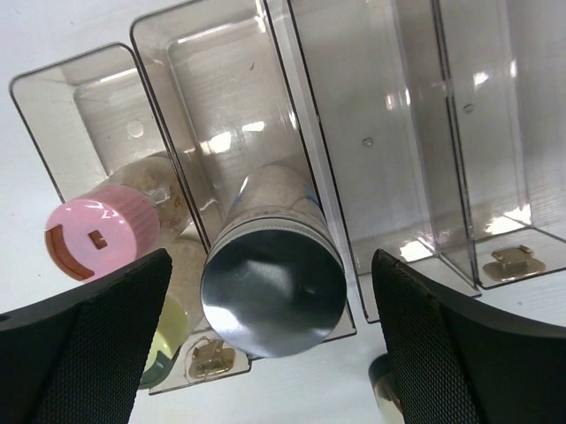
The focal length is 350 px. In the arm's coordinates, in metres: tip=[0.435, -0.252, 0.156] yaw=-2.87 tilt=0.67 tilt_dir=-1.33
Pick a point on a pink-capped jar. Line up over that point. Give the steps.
Pink-capped jar: pixel (102, 238)
Where the gripper would land: (268, 254)
Offset right in the image ≈ -0.083 m
Offset up in the image ≈ -0.001 m
Image right, in the arm's axes = (cos(yaw), sin(yaw)) = (cos(-2.87), sin(-2.87)) = (-0.963, -0.268)
Image up, in the arm's axes = (-sin(yaw), cos(yaw)) = (0.268, -0.963)
Move = offset right × image right + offset up × image up = -0.083 × (-0.963, -0.268) + (-0.001) × (0.268, -0.963) = (0.080, 0.023) m
New position = tip + move = (0.435, -0.252) + (0.080, 0.023) = (0.515, -0.229) m
Length of the move = √(0.080² + 0.023²) = 0.083 m
Lined up already (within 0.02 m)? 0.083 ≥ 0.02, so no
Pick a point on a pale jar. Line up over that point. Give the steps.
Pale jar: pixel (274, 287)
Where the gripper would land: (268, 254)
Offset right in the image ≈ 0.003 m
Offset up in the image ≈ -0.006 m
Image right, in the arm's axes = (cos(yaw), sin(yaw)) = (cos(-2.87), sin(-2.87)) = (-0.963, -0.268)
Image up, in the arm's axes = (-sin(yaw), cos(yaw)) = (0.268, -0.963)
Move = offset right × image right + offset up × image up = 0.003 × (-0.963, -0.268) + (-0.006) × (0.268, -0.963) = (-0.004, 0.005) m
New position = tip + move = (0.435, -0.252) + (-0.004, 0.005) = (0.431, -0.247) m
Length of the move = √((-0.004)² + 0.005²) = 0.006 m
Lined up already (within 0.02 m)? 0.006 < 0.02, so yes
